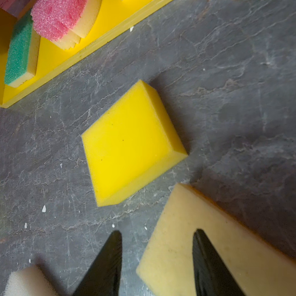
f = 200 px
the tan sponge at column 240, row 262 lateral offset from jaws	Right 4.8 centimeters
